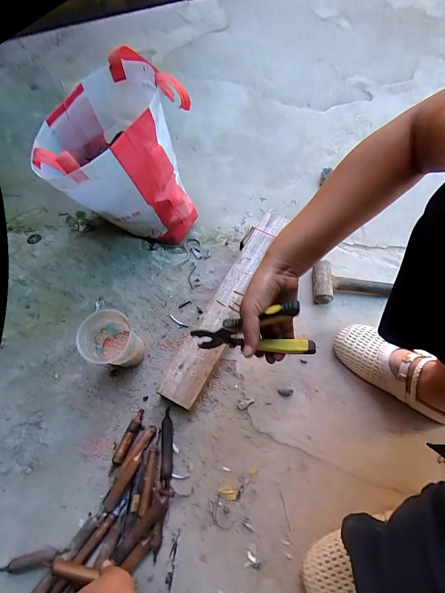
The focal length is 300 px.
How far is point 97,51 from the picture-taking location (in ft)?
3.581

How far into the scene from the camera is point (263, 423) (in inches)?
21.60

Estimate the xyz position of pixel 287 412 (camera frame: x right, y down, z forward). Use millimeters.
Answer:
(121, 213, 556)

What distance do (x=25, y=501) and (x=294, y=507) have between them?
1.444 feet

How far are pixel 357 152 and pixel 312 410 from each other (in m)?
0.430

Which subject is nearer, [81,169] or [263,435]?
[81,169]

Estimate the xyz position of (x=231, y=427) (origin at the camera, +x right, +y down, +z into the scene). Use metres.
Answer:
(0.017, 0.237, 0.547)

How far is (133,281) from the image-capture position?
0.674 m

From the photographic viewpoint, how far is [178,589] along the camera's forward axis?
446mm

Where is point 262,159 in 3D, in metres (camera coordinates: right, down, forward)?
(0.122, -0.418, 0.919)

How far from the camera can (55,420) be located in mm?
550

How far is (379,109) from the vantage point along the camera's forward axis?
109.1 centimetres

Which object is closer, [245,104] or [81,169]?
[81,169]

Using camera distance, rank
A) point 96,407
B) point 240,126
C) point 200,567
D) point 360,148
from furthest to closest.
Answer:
point 240,126 > point 96,407 > point 200,567 > point 360,148

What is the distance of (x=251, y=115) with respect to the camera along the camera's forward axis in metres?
0.998

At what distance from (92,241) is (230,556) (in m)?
0.675

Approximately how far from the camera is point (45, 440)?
0.533 meters

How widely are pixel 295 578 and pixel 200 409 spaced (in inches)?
11.13

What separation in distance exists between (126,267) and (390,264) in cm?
63.4

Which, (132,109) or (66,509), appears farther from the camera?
(132,109)

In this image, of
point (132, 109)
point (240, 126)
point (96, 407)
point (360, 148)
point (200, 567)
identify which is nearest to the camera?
point (360, 148)

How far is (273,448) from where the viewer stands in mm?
530

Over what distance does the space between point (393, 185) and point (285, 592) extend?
0.582 meters
